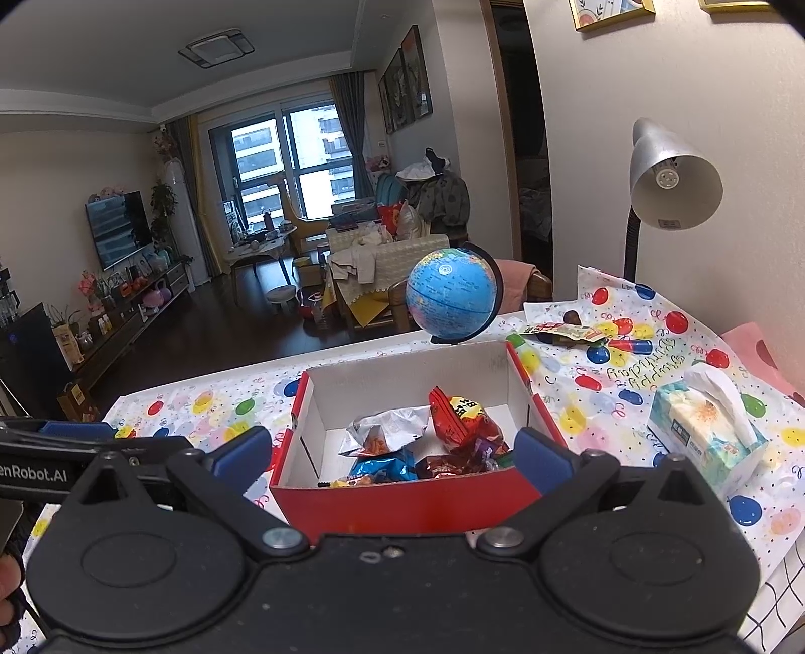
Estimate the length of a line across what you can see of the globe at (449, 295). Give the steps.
Real span ≈ 15.4 cm
Edges: (410, 313), (501, 274)
Span in pixels = √((501 - 410)² + (313 - 274)²) = 99 px
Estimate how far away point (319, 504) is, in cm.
32.5
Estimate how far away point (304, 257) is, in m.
4.17
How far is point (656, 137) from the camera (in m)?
0.35
